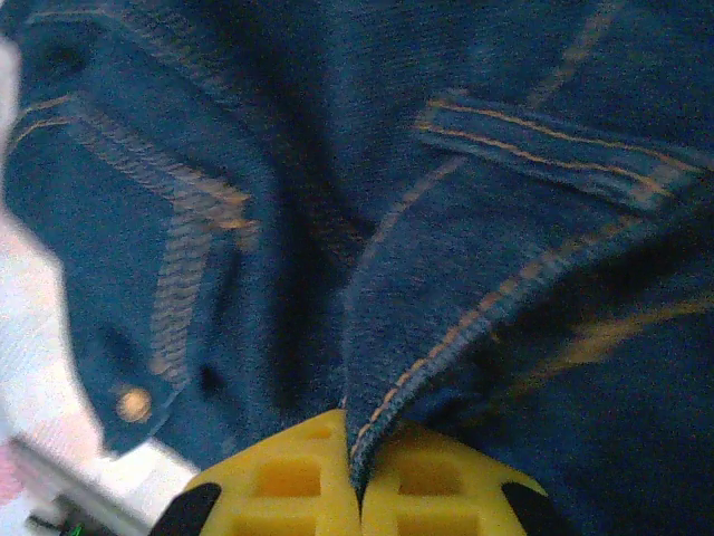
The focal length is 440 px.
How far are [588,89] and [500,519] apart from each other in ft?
0.29

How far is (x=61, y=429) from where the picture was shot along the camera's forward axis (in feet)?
1.48

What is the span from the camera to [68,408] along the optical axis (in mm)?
420

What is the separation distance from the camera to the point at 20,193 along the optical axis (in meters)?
0.17

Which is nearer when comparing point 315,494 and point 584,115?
point 315,494

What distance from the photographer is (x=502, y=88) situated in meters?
0.11

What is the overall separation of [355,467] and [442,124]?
86 mm

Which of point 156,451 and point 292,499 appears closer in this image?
point 292,499

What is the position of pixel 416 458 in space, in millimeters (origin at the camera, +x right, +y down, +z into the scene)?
(10, 30, 70)

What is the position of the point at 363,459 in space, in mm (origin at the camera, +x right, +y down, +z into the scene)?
(2, 30, 68)

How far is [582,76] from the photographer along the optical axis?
97 millimetres

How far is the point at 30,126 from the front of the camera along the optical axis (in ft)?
0.54

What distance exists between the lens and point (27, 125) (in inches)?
6.52

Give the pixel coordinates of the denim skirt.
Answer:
(336, 168)

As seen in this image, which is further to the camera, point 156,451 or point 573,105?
point 156,451

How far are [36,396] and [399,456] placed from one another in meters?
0.56

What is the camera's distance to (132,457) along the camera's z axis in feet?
1.12

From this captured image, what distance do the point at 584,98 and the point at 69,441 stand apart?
20.97 inches
